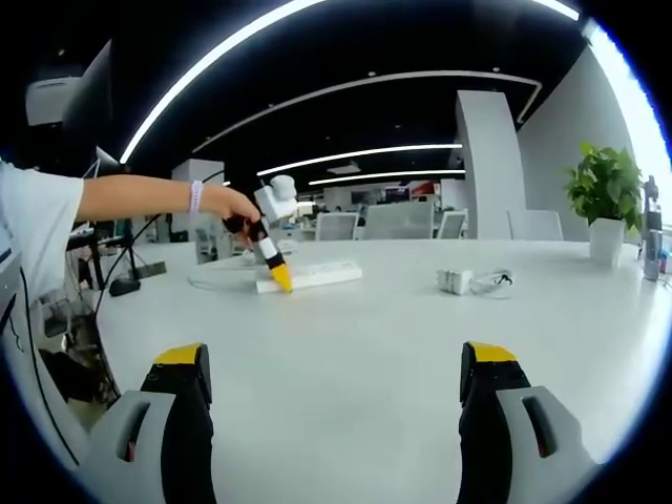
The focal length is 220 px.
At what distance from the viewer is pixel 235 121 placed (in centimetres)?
298.5

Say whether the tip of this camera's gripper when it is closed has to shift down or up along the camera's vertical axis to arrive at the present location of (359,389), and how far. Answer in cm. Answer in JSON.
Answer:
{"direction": "down", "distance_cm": 4.8}

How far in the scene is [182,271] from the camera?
0.597 metres

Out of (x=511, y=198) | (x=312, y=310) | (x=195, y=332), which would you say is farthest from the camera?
(x=511, y=198)

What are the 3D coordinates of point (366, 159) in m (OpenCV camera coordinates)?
(0.698, -2.046, 4.605)

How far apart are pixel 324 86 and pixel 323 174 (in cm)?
244.5

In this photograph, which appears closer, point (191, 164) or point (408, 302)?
point (408, 302)

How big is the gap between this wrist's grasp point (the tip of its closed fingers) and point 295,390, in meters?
0.067

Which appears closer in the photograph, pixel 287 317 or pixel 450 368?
pixel 450 368

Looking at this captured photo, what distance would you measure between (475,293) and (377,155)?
15.751ft

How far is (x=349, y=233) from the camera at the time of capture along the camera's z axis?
2142mm

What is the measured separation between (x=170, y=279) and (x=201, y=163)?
15.239ft

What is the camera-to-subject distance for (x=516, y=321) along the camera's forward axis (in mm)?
189

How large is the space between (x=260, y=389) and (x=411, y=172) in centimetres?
495.1

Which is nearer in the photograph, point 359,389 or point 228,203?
point 359,389

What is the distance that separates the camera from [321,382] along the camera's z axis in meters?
0.152

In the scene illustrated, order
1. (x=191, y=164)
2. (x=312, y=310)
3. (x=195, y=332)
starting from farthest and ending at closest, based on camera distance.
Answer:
(x=191, y=164) > (x=312, y=310) > (x=195, y=332)

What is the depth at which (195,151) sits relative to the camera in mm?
3718

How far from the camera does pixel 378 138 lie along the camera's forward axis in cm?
400.9

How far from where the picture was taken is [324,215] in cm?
202.6

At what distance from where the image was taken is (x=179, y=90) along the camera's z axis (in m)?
1.534

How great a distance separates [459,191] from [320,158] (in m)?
3.118

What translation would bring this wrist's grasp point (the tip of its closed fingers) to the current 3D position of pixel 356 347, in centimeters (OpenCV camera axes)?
(0.9, 3.9, 7.5)

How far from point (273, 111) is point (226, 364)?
3.727 m

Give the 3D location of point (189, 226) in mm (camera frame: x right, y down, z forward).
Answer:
(-2971, -509, 3808)

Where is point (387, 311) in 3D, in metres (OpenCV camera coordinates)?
(0.069, 0.079, 0.280)

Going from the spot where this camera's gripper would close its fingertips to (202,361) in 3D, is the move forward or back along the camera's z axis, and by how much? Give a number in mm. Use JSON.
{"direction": "back", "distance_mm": 47}
